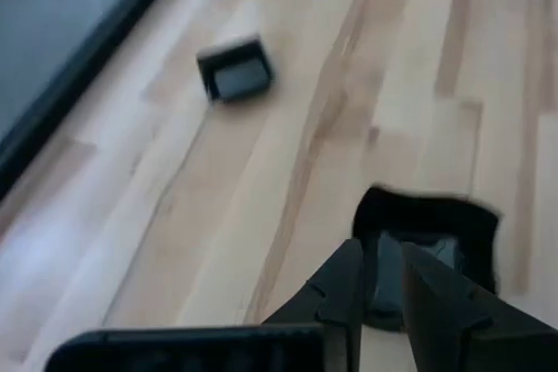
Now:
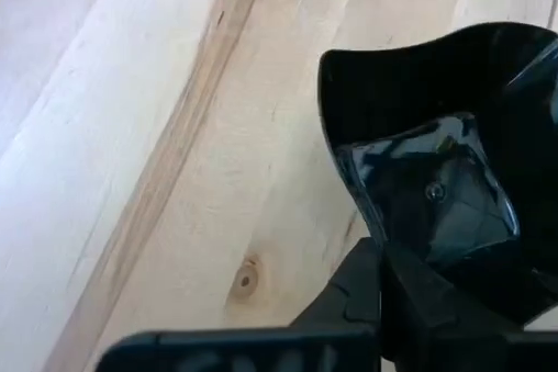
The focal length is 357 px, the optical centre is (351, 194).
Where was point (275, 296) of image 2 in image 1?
hidden
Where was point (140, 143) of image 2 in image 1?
[262, 250]
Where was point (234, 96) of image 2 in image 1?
[305, 221]
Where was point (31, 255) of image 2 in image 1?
[217, 309]
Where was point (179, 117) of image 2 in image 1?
[280, 235]
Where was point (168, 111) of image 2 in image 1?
[274, 233]
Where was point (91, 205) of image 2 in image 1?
[242, 283]
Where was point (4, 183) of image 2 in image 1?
[204, 276]
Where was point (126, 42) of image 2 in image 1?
[253, 202]
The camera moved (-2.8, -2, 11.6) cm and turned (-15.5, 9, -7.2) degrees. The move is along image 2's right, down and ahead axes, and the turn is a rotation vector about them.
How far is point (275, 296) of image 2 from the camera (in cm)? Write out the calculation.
Match in image 1: hidden, so can't triangulate
Depth by eye: about 12.0 cm
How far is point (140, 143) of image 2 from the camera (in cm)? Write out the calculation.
Match in image 1: (262, 250)
Lens distortion: small
With the camera's turn undone = (262, 250) rotated by (15.5, -9, 7.2) degrees = (199, 137)
Disparity in x = 199 - 140 = 59 px
Pixels from centre = 199 - 351 = -152 px
Depth = (focal length * move right - pixels from centre * move ahead) / disparity = (357 * (-2.8) - (-152) * 11.6) / 59 = (-999.6 - (-1763.2)) / 59 = 763.6 / 59 = 12.9 cm
